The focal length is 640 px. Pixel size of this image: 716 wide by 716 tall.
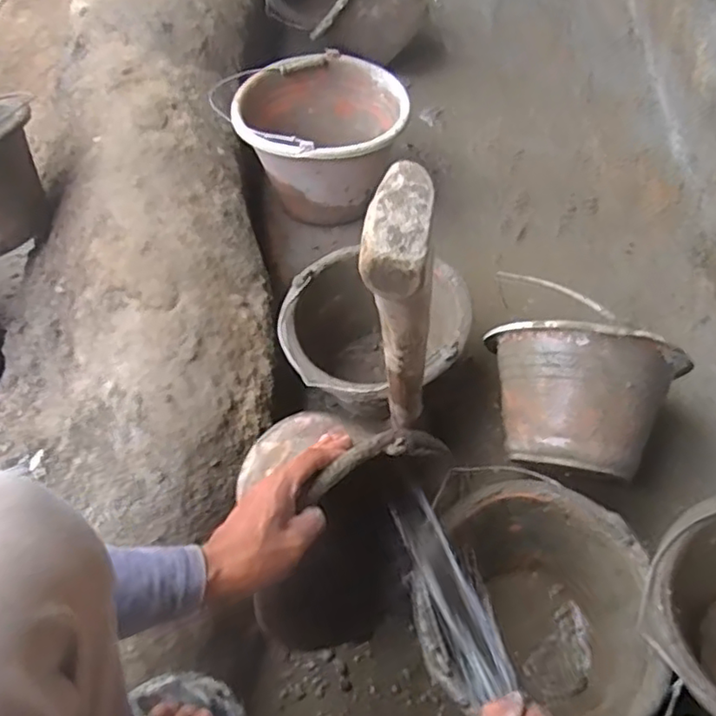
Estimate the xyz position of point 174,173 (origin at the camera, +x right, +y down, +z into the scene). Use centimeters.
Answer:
(-26.6, -27.0, 92.5)

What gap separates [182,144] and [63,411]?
1.402 feet

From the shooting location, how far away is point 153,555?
0.512 metres

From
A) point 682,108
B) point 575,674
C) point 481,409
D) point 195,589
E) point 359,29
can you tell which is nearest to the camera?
point 195,589

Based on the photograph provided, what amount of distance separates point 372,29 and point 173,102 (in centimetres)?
47.4

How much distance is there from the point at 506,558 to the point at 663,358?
30.4cm

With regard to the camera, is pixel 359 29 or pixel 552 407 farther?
pixel 359 29

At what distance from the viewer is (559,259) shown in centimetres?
106.7

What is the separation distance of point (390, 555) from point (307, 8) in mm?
1127

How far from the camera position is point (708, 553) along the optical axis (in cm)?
68.8

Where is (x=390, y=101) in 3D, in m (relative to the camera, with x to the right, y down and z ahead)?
(0.055, -0.438, 1.071)

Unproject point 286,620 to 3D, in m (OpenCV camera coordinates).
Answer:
(-0.083, 0.308, 0.767)

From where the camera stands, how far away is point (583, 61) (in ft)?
4.250

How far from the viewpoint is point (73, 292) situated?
2.918 feet

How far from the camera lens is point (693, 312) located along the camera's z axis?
963 millimetres

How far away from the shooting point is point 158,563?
1.667 ft

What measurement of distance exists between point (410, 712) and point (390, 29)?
118.2 cm

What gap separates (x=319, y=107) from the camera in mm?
1127

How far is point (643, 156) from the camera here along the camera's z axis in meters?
1.165

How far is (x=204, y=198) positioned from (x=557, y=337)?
0.541 meters

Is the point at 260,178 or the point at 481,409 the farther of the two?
the point at 260,178

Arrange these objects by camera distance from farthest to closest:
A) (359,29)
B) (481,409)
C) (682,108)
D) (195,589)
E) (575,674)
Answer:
(359,29)
(682,108)
(481,409)
(575,674)
(195,589)

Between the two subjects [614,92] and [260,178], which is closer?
[260,178]
